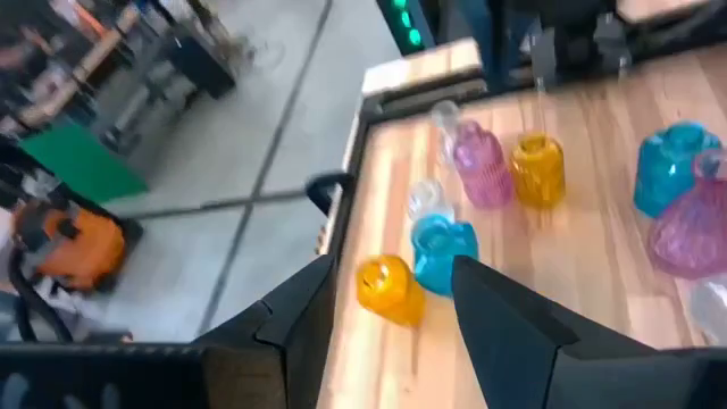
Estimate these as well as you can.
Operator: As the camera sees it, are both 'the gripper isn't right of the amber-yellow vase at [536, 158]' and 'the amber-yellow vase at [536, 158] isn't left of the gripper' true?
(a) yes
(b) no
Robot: (a) yes
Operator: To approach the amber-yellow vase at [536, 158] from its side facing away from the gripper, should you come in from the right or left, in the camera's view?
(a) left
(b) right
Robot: (b) right
